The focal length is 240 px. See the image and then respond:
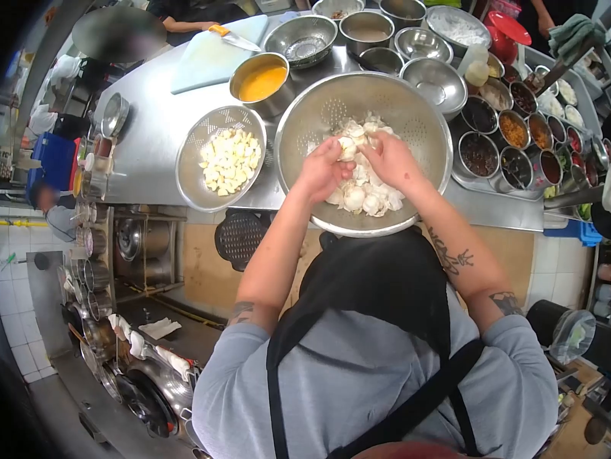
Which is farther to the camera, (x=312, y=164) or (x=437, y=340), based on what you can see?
(x=312, y=164)

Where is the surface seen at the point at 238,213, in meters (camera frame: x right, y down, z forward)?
(-0.312, -0.071, 1.052)

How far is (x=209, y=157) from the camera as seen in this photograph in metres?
0.651

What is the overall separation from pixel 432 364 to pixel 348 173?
1.176 ft

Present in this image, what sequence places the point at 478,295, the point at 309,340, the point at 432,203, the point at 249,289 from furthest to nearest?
1. the point at 249,289
2. the point at 432,203
3. the point at 478,295
4. the point at 309,340

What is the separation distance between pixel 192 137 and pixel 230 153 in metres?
0.139

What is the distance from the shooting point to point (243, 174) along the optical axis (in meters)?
0.628

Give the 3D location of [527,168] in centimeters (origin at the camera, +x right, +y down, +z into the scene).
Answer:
(56.1, -15.7, 38.4)

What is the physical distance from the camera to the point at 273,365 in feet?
0.681

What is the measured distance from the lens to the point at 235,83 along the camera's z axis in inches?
21.57

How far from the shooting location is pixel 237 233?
3.510 ft

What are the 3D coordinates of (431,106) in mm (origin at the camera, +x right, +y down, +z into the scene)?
(264, -268, 402)

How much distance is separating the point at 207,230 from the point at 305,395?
62.10 inches

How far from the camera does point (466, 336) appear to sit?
0.630 feet

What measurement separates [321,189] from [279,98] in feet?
1.105

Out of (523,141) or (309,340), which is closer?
(309,340)

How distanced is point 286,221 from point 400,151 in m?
0.233

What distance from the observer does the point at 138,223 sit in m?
1.203

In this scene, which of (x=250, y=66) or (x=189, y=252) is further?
(x=189, y=252)

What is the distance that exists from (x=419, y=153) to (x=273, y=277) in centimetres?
42.5

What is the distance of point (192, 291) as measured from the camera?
1.630 m

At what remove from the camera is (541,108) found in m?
0.490

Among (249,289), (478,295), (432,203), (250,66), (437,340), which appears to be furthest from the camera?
(250,66)
